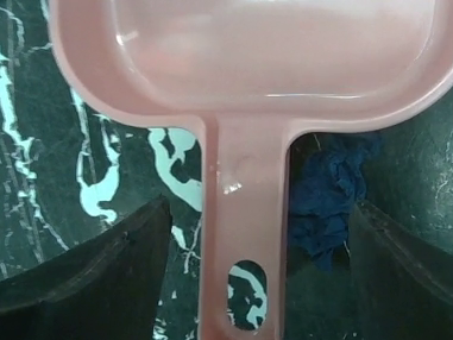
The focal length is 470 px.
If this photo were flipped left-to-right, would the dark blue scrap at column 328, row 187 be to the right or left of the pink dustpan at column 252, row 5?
left
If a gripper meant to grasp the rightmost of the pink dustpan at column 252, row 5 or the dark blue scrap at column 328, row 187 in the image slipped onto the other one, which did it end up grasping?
the pink dustpan
